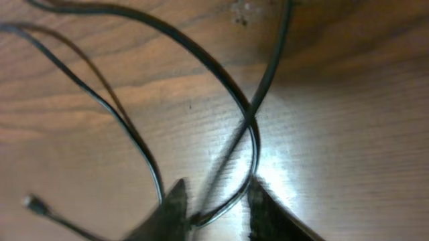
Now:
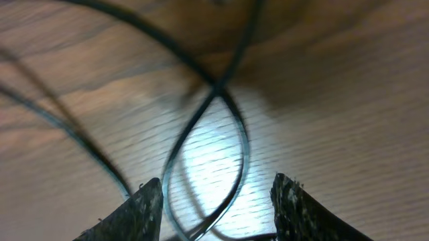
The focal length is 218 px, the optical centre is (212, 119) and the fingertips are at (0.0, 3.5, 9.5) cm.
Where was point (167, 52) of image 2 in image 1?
[198, 61]
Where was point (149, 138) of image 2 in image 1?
[177, 131]
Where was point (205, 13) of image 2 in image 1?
[232, 30]
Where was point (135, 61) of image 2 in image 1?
[172, 66]
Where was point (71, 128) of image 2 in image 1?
[118, 114]
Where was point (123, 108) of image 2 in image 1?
[158, 104]
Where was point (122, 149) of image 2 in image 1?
[155, 137]
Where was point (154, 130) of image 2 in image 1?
[181, 125]
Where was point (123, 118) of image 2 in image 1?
[157, 112]
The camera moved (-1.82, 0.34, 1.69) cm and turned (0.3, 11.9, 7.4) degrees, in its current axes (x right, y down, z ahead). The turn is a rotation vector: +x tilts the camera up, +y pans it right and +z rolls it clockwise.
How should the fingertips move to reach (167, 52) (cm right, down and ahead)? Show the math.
In image 1: (198, 61)
Lens distortion: small
Without the rotation = (198, 61) rotated by (-0.3, -11.9, -7.4) degrees = (144, 65)
Shift in x = 144 - 167 = -23 px
Pixels from centre = 144 - 212 = -68 px
Depth = (focal length · move right - pixels from centre · move ahead) / shift = (218 · (-1.82) - (-68) · 1.69) / (-23) = (-396.76 - (-114.92)) / (-23) = -281.84 / (-23) = 12.3 cm
Right of the camera = (x - centre x) · depth / focal length = (167 - 212) · 12.3 / 218 = -2.5 cm
Down from the camera = (y - centre y) · depth / focal length = (52 - 119) · 12.3 / 218 = -3.8 cm
From the fingertips = (right, down, depth) - fingertips = (-2.5, -3.8, 12.3) - (0.0, 3.5, 9.5) = (-2.5, -7.3, 2.8) cm
Would closing now pinch that exact spot? no
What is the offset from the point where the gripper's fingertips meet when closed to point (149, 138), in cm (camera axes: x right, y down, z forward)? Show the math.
In image 1: (177, 131)
Lens distortion: small
Without the rotation = (177, 131) rotated by (-0.3, -11.9, -7.4) degrees = (130, 141)
Shift in x = 130 - 149 = -19 px
Pixels from centre = 130 - 212 = -82 px
Depth = (focal length · move right - pixels from centre · move ahead) / shift = (218 · (-1.82) - (-82) · 1.69) / (-19) = (-396.76 - (-138.58)) / (-19) = -258.18 / (-19) = 13.6 cm
Right of the camera = (x - centre x) · depth / focal length = (149 - 212) · 13.6 / 218 = -3.9 cm
Down from the camera = (y - centre y) · depth / focal length = (138 - 119) · 13.6 / 218 = 1.2 cm
From the fingertips = (right, down, depth) - fingertips = (-3.9, 1.2, 13.6) - (0.0, 3.5, 9.5) = (-3.9, -2.3, 4.1) cm
Would closing now pinch that exact spot? no
